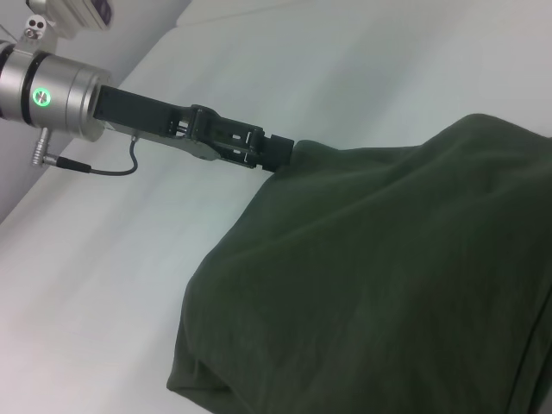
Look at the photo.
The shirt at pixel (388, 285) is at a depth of 312 millimeters.
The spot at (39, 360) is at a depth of 522 millimeters.
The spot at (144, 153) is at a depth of 688 millimeters.
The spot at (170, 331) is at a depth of 431 millimeters.
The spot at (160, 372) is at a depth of 408 millimeters.
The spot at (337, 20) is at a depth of 602 millimeters.
